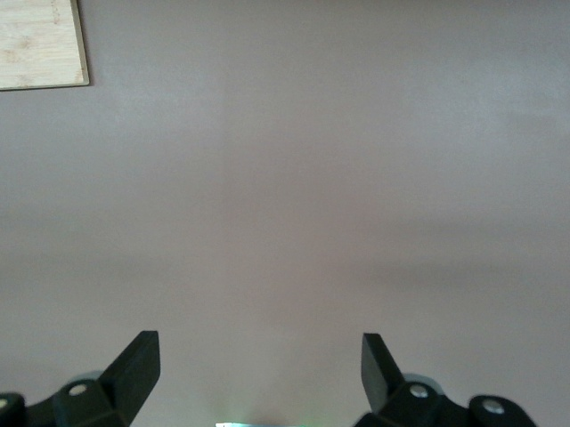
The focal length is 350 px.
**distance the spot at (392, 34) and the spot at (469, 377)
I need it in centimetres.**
Somewhere around 64 centimetres.

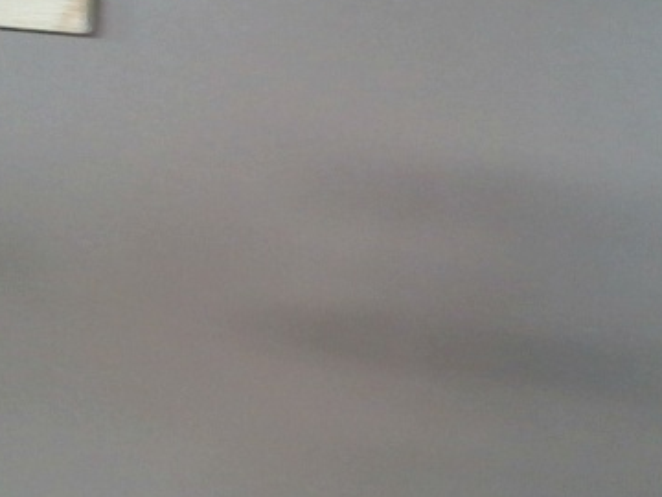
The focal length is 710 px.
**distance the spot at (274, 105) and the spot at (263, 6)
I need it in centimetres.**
Somewhere around 6 centimetres.

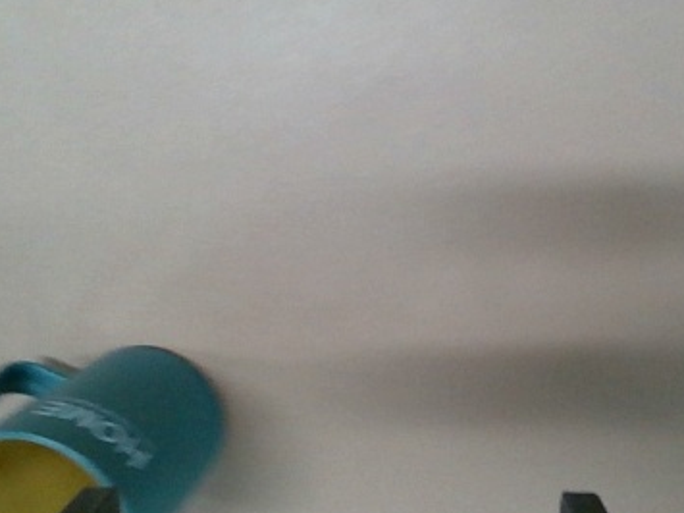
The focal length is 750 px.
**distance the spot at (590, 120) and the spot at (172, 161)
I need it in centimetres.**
Somewhere around 18 centimetres.

